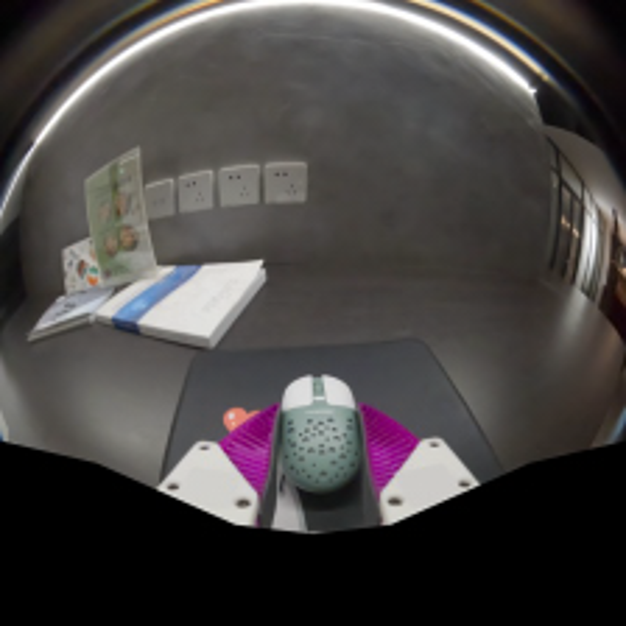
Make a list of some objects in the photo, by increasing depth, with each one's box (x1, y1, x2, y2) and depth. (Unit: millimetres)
1. black mouse pad: [162, 341, 503, 531]; 255 mm
2. white book: [95, 260, 265, 347]; 342 mm
3. white wall socket: [145, 179, 176, 221]; 447 mm
4. white wall socket: [179, 170, 212, 212]; 448 mm
5. white wall socket: [218, 165, 260, 207]; 458 mm
6. white wall socket: [263, 162, 307, 204]; 465 mm

